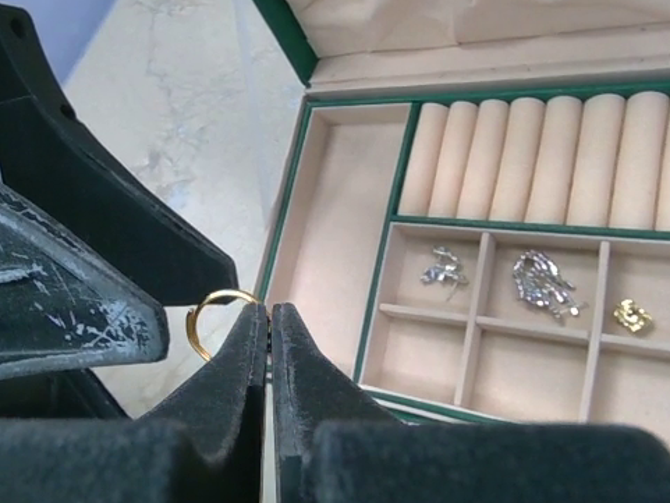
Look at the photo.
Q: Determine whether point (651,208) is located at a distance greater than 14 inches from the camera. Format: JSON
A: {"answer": false}
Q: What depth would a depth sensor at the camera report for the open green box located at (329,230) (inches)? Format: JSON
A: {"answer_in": 13}
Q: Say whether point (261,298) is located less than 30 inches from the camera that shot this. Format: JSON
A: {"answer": true}
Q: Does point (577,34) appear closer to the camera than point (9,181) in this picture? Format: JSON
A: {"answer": false}
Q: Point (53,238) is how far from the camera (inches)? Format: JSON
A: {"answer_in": 5}
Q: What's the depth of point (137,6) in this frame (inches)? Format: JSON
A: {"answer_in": 23}
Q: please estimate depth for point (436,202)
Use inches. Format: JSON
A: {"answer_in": 12}
